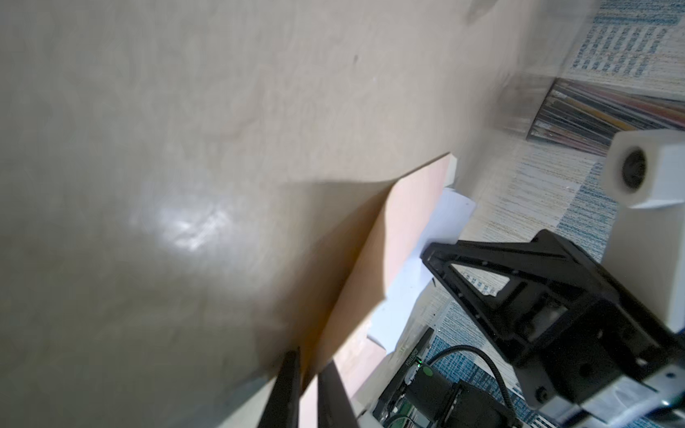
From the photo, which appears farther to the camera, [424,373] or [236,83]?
[424,373]

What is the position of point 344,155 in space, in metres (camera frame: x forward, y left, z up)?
(0.071, 0.000, 0.014)

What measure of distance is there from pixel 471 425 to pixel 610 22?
634 millimetres

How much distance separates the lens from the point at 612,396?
0.479 ft

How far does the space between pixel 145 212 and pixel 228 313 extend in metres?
0.032

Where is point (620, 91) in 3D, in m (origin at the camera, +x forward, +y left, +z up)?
(0.383, -0.338, 0.141)

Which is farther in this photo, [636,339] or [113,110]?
[636,339]

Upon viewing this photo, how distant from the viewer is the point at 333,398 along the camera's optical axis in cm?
7.1

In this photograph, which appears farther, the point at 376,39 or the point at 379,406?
the point at 379,406

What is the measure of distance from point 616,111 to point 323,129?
1.530 ft

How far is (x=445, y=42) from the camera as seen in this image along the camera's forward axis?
89mm

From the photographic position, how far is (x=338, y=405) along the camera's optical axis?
0.070 metres

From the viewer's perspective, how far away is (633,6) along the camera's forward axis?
498mm

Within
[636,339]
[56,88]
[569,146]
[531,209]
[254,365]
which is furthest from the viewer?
[531,209]

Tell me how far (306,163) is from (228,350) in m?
0.047

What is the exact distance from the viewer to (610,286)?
0.545ft

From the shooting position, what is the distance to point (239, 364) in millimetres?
72

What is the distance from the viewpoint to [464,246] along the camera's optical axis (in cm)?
18.3

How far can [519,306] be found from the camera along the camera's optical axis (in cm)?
18.2

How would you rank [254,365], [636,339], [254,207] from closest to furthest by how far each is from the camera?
[254,207]
[254,365]
[636,339]

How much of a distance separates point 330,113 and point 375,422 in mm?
346

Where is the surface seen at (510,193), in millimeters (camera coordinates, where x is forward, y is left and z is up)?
(633, -350, 42)

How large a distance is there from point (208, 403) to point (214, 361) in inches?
0.57
